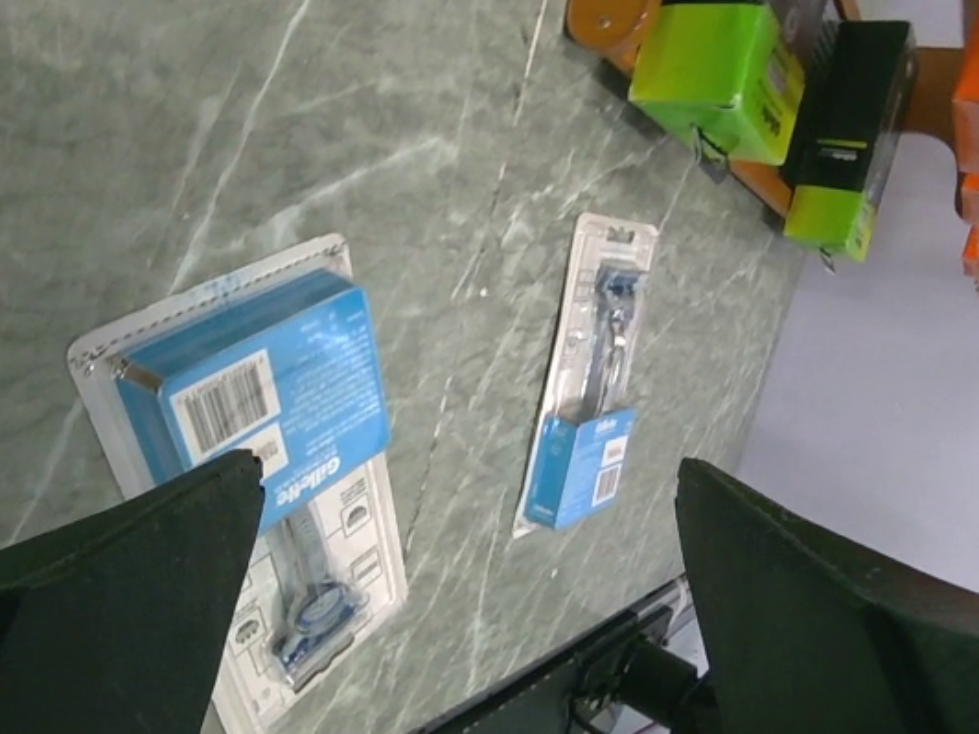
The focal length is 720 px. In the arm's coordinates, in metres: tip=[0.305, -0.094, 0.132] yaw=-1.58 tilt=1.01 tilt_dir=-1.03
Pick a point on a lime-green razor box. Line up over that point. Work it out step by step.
Lime-green razor box: pixel (725, 54)
Spot straight below the gripper: (183, 354)
Offset right in the image ~ 0.241 m
Offset up in the image ~ 0.083 m
Image right, in the arm's axes = (cos(yaw), sin(yaw)) = (cos(-1.58), sin(-1.58)) = (-0.009, -1.000)
Image up, in the arm's axes = (-sin(yaw), cos(yaw)) = (1.000, -0.009)
Move = offset right * image right + offset up * image up = 0.241 * (-0.009, -1.000) + 0.083 * (1.000, -0.009) = (0.081, -0.242) m
Target = tip + move = (0.305, -0.094) + (0.081, -0.242) = (0.386, -0.336) m
Distance to move = sqrt(0.081**2 + (-0.242)**2) = 0.255 m
Lined up before the move (within 0.02 m)? 0.255 >= 0.02, so no
